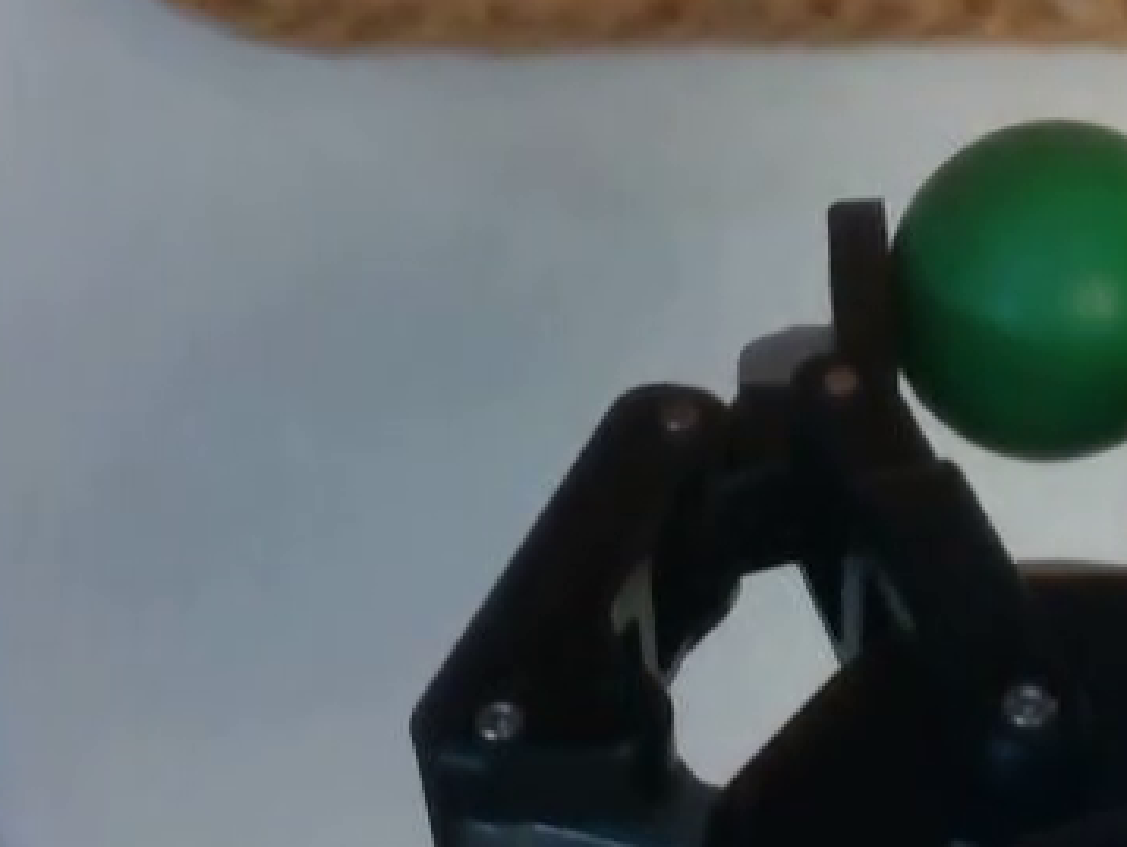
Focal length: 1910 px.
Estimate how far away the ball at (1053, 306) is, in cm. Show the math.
Actual size ≈ 3.6 cm
Opposite edges: (1053, 121), (1053, 458)
Size in the image = 458 - 121 = 337 px
Distance from the camera = focal length × actual size / size in the image = 1910 × 3.6 / 337 = 20.4 cm
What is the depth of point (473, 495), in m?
0.451
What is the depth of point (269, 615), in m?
0.474
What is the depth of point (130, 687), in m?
0.490
